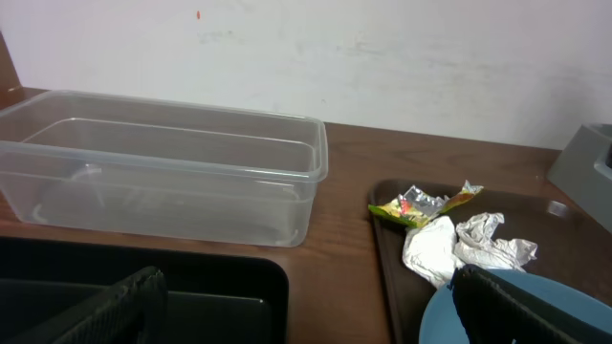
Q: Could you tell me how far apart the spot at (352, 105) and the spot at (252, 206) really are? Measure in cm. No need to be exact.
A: approx 38 cm
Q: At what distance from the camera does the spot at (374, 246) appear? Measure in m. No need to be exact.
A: I'd say 0.34 m.
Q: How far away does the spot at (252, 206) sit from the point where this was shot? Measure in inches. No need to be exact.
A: Approximately 11 in.
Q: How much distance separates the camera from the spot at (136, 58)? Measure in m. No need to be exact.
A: 0.56 m from the camera.
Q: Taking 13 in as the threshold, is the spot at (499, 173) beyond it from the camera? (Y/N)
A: Y.
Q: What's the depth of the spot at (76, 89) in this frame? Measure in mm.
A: Around 590 mm.
